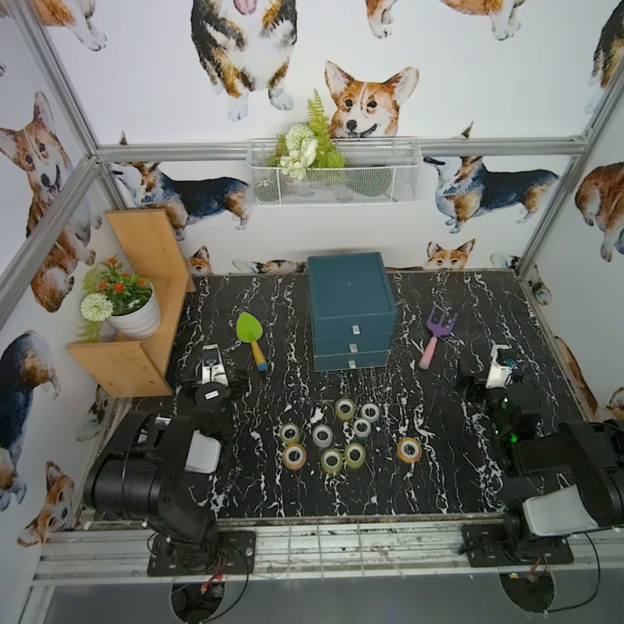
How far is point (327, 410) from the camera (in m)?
0.949
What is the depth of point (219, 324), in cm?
112.3
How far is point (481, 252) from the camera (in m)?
1.240
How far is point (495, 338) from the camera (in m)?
1.081
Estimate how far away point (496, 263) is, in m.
1.272
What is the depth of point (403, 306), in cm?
115.8
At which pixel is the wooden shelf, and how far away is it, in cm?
(158, 252), 107.3 cm
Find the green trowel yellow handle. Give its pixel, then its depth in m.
(248, 329), 1.100 m
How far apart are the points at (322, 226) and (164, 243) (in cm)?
44.5
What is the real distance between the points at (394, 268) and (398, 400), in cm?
48.6
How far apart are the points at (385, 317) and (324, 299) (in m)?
0.141
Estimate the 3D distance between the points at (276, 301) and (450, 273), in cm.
56.2
